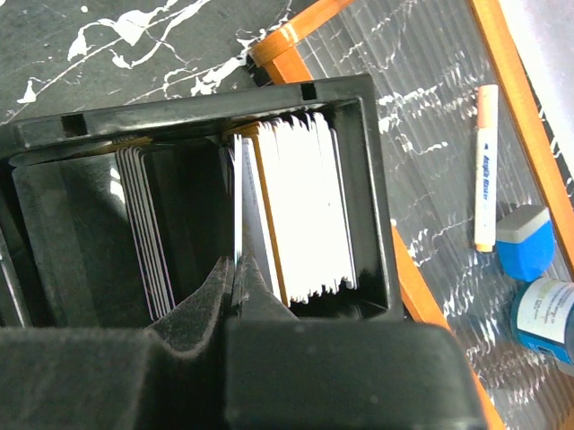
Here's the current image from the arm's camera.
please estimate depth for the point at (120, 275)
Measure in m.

0.179m.

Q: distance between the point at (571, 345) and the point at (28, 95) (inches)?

15.5in.

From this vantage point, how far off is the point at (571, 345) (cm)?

30.6cm.

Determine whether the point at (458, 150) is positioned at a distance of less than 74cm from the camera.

Yes.

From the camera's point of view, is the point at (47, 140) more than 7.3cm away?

Yes.

